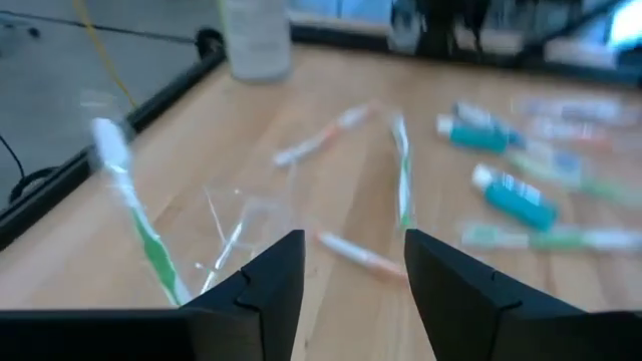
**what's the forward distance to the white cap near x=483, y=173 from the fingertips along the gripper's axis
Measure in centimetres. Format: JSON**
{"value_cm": 25.3}

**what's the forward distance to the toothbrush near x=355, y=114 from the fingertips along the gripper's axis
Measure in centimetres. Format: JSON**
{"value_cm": 38.6}

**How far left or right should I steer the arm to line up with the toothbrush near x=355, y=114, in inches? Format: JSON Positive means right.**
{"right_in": 1.4}

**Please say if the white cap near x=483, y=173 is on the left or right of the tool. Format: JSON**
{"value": "right"}

